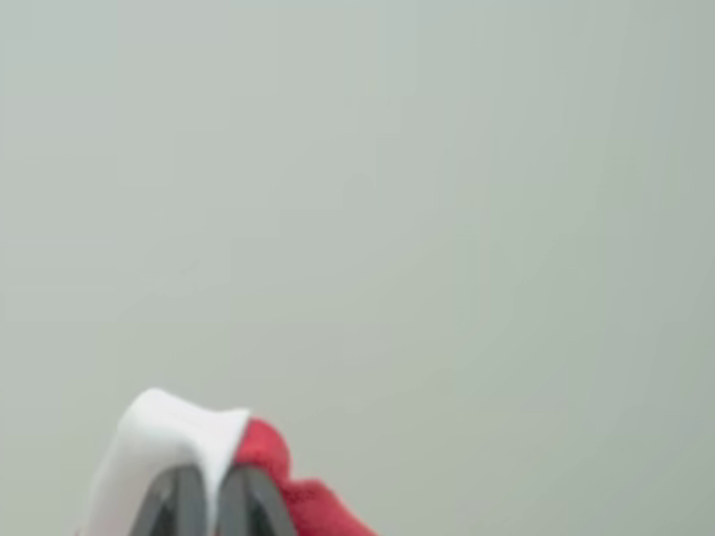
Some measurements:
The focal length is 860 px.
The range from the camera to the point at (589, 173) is 24.3 in.
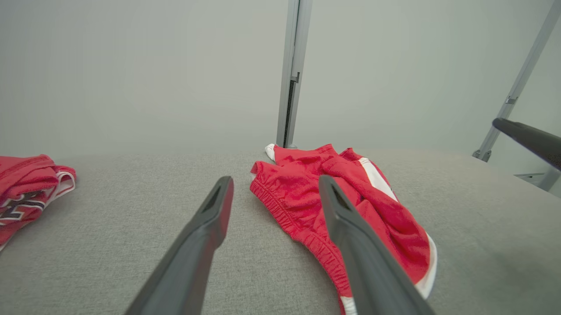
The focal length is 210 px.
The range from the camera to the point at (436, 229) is 10.9 in.
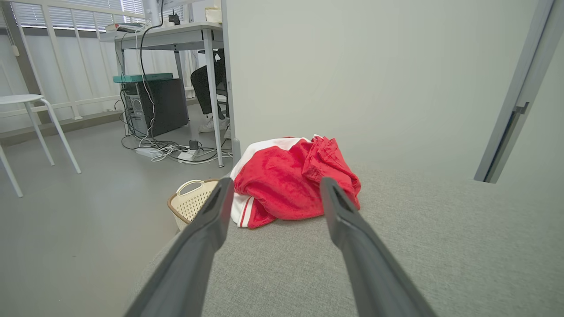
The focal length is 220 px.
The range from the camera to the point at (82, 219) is 35.1 in.
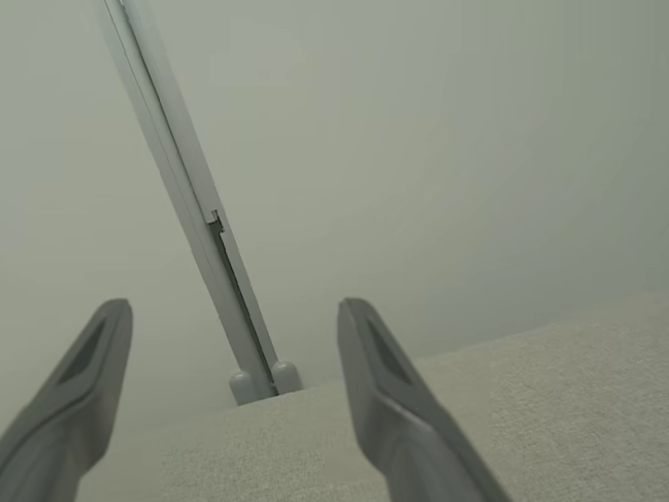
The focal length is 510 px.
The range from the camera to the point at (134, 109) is 25.9 in.
